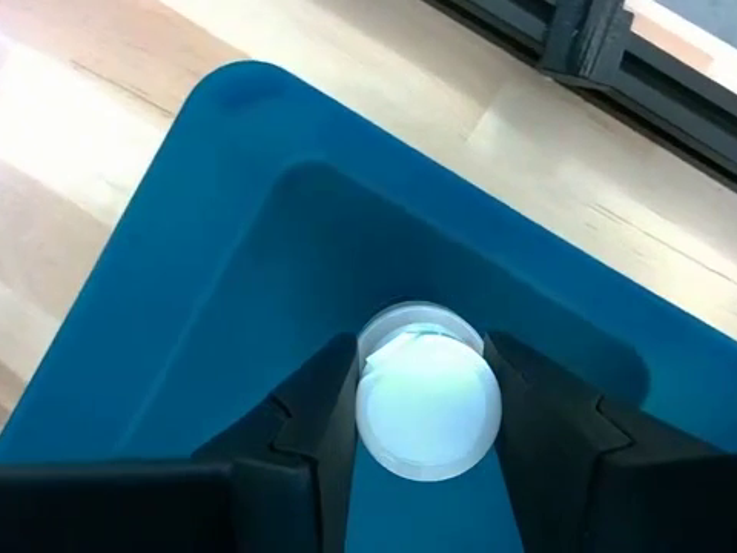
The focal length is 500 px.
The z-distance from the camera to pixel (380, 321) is 11cm.
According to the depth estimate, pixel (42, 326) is 21cm from the camera.
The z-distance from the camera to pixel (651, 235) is 18cm.
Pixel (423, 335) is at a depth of 9cm.
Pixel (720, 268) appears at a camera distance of 18cm.
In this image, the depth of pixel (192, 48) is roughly 20cm.
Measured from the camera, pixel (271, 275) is 20cm away.
